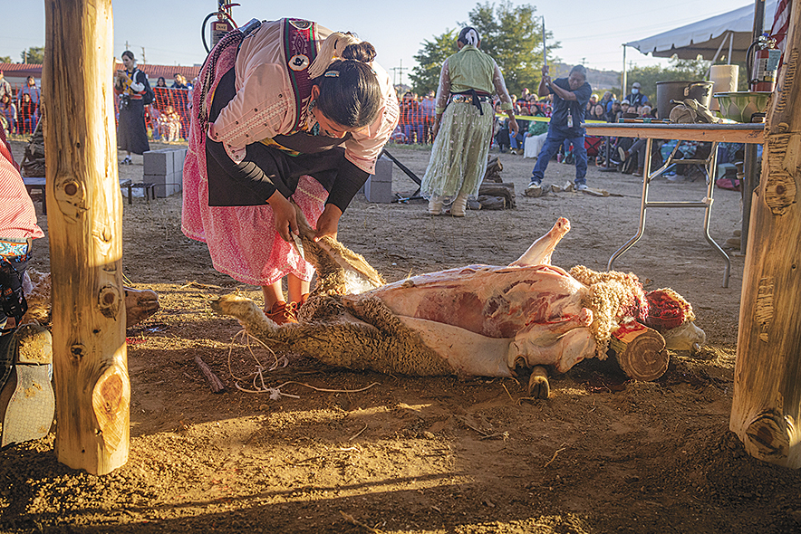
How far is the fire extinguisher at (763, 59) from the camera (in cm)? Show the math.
Edges: (764, 33), (764, 91)
True span ≈ 34.3 cm
Span in the image = 91 - 33 = 58 px
Focal length ≈ 580 px
Distance = focal length · true span / span in the image = 580 · 34.3 / 58 = 343.0 cm
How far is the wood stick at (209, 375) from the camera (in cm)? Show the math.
Edges: (195, 354), (221, 392)
True span ≈ 20.6 cm
Span in the image = √((221 - 195)² + (392 - 354)²) = 46 px
Distance = focal length · true span / span in the image = 580 · 20.6 / 46 = 259.7 cm
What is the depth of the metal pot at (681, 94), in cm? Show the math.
Edges: (657, 99), (711, 97)
True span ≈ 33.9 cm
Span in the image = √((711 - 657)² + (99 - 97)²) = 54 px
Distance = focal length · true span / span in the image = 580 · 33.9 / 54 = 364.1 cm
